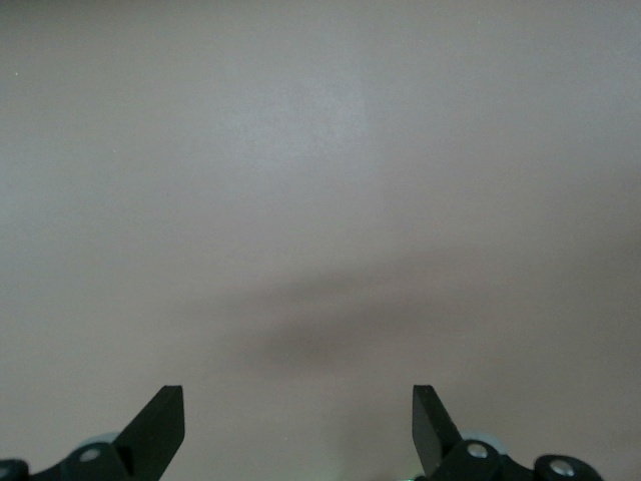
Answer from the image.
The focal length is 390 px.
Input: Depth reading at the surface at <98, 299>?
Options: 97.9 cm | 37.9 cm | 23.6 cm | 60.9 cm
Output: 60.9 cm
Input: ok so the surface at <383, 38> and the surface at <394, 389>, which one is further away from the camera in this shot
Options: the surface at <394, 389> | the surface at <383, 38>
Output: the surface at <394, 389>
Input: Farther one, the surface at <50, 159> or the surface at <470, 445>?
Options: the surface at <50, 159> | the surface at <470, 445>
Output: the surface at <50, 159>
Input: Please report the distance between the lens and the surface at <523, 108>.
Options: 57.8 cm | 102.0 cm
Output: 57.8 cm
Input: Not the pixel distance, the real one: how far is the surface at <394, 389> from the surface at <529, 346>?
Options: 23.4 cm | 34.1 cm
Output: 23.4 cm
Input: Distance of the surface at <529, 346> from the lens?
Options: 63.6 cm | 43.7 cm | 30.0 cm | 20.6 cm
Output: 63.6 cm
